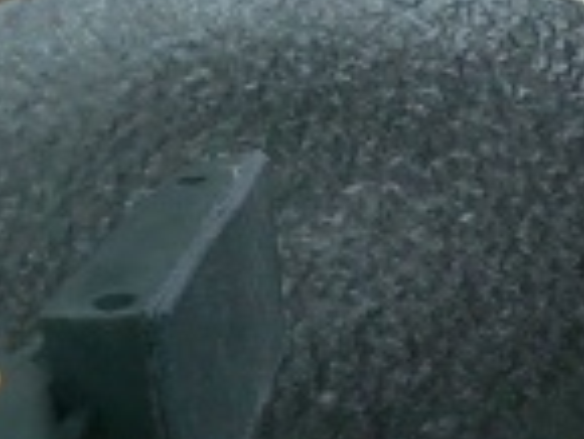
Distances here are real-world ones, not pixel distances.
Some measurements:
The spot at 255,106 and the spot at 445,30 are 5.5 centimeters apart.
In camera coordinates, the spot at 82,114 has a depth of 23.7 centimeters.
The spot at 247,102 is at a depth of 24.0 centimeters.
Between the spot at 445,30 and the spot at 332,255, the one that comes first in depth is the spot at 332,255.
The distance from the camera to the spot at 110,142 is 23.3 centimeters.
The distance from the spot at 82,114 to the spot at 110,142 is 1.1 centimeters.
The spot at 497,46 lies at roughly 22.9 centimeters from the camera.
